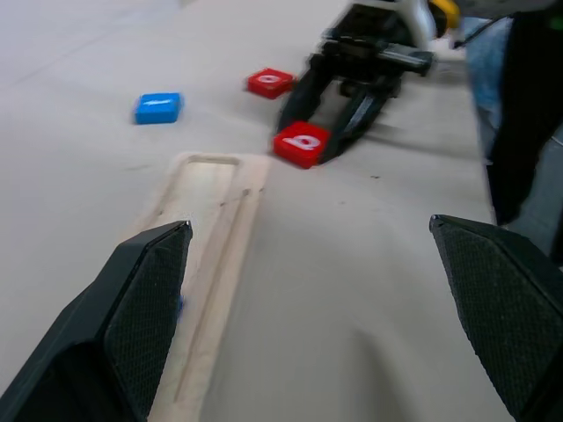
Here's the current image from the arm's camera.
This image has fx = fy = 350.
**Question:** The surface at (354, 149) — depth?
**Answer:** 23.0 cm

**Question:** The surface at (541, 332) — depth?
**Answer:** 6.0 cm

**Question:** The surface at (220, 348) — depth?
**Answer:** 13.3 cm

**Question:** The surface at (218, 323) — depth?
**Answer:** 13.8 cm

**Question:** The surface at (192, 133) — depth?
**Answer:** 24.4 cm

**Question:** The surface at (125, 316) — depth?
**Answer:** 6.2 cm

